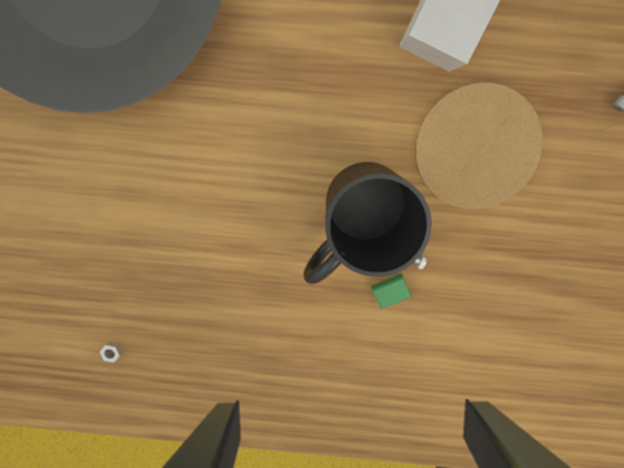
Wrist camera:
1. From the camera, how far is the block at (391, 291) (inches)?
14.7
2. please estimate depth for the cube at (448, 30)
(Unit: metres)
0.292
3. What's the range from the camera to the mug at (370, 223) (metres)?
0.367
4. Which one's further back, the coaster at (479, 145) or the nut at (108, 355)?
nut
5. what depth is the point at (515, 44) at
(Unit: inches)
13.1
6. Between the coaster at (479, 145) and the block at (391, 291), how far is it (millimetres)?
140
